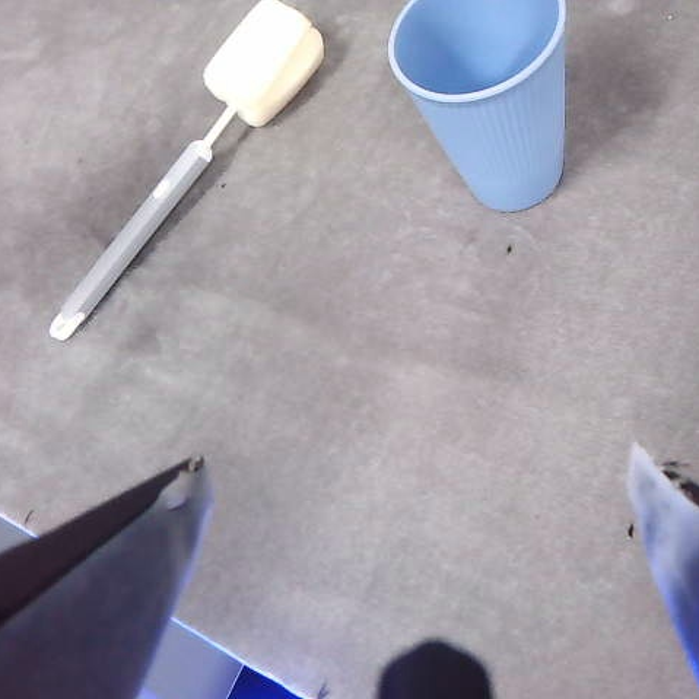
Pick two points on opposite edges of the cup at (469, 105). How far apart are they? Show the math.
Physical size ≈ 7.5 cm
Opposite edges: (416, 105), (565, 105)
Size in pixels = 565 - 416 = 149 px
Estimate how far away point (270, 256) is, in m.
0.42
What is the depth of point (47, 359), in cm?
44.6
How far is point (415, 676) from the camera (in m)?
0.30
